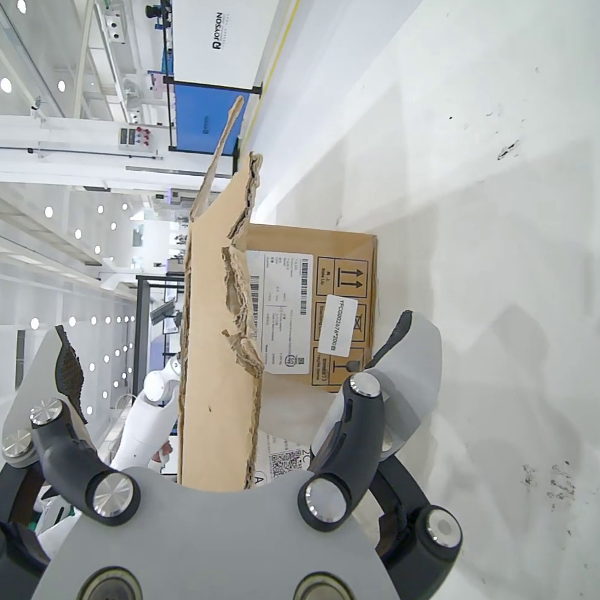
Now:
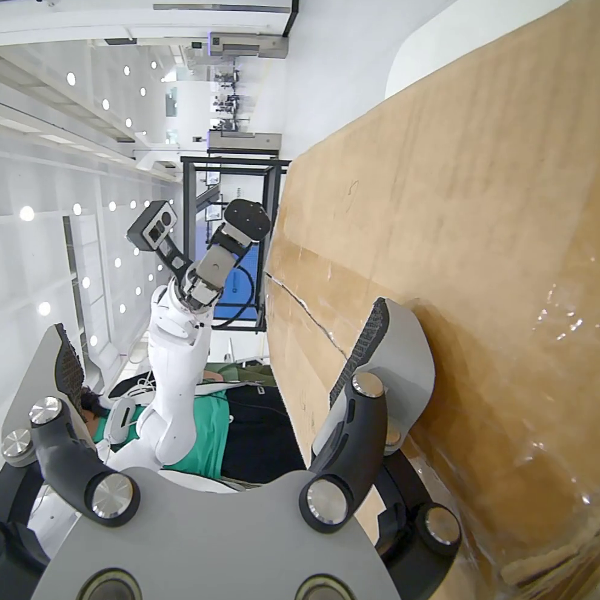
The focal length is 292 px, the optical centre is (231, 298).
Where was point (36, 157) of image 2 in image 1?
[0, 274]
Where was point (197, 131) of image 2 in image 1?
[158, 258]
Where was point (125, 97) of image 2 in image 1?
[97, 229]
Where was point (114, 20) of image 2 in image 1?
[93, 173]
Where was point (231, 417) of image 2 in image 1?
hidden
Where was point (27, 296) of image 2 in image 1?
out of view
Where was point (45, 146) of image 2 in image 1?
[12, 265]
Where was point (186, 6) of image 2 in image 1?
[154, 167]
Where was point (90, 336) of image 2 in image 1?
hidden
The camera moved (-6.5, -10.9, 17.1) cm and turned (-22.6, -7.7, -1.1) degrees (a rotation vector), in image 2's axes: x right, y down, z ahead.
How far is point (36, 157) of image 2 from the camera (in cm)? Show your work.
In image 1: (0, 274)
Lens distortion: small
With the camera's turn undone = (0, 274) rotated by (22.6, 7.7, 1.1) degrees = (38, 152)
Shift in y = 152 - 157 = -5 px, too small to triangulate
Estimated depth ≈ 399.8 cm
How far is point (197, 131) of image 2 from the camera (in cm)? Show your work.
In image 1: (158, 258)
Lens distortion: small
With the camera's turn undone = (158, 258) rotated by (22.6, 7.7, 1.1) degrees = (194, 128)
Shift in x = 194 - 197 = -3 px, too small to triangulate
Estimated depth ≈ 481.8 cm
